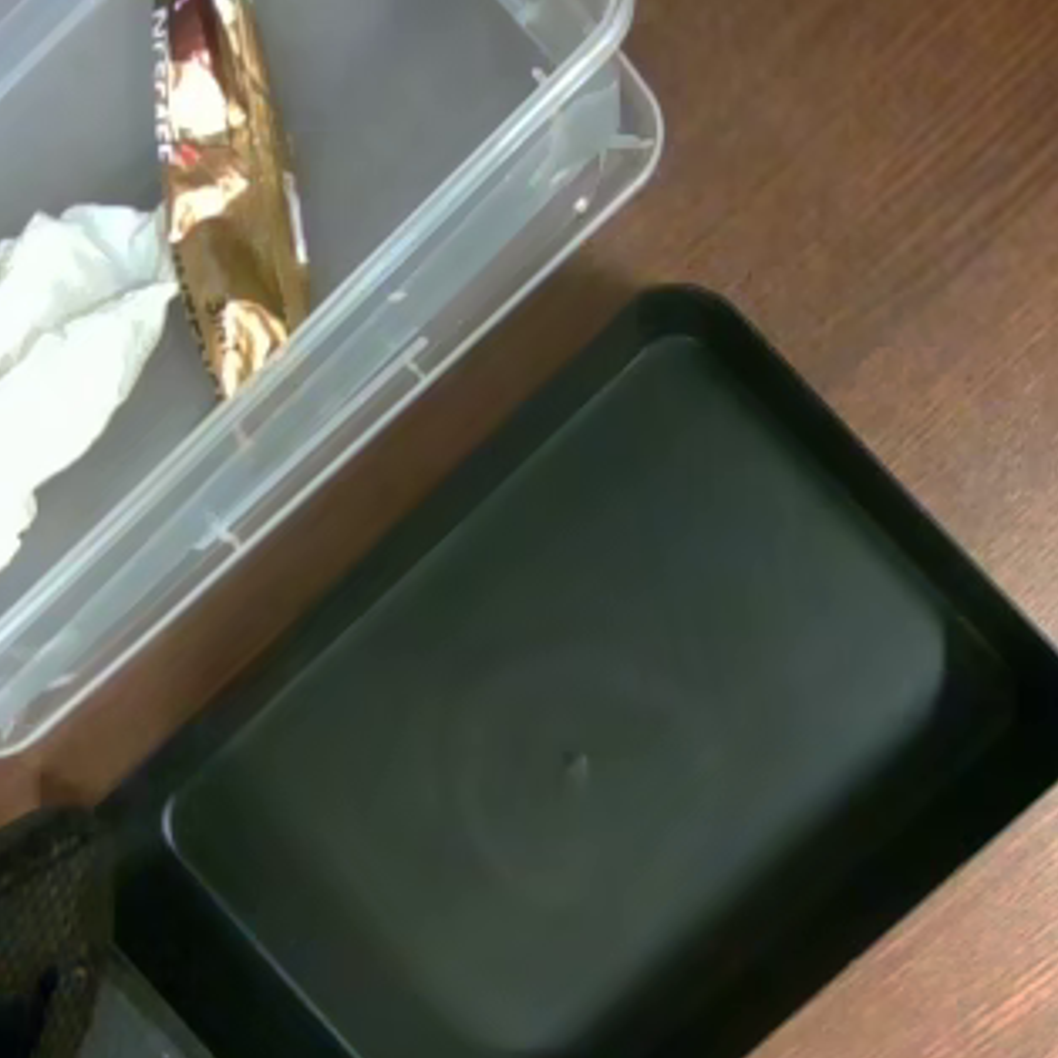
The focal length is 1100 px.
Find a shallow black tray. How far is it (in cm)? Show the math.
Pixel: (658, 716)
Opposite edges: (365, 564), (787, 1013)
Size in pixels = √((787 - 365)² + (1013 - 564)²) = 616 px
Real size ≈ 20.2 cm
Distance from the camera = focal length · real size / size in pixels = 1100 · 20.2 / 616 = 36.1 cm
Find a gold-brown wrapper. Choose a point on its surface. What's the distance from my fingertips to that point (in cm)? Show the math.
Where the fingertips would meet: at (621, 866), depth ≈ 9.5 cm
Gold-brown wrapper: at (234, 230), depth ≈ 33.4 cm
Forward = object depth - fingertip depth = 33.4 - 9.5 = 23.9 cm
Right of the fingertips ≈ -11.9 cm
Down from the fingertips ≈ -10.6 cm
Straight-line distance = √(forward² + right² + down²) = √(23.9² + (-11.9)² + (-10.6)²) = 28.7 cm
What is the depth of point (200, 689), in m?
0.373
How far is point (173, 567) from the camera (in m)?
0.369
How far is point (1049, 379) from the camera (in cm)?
35.3
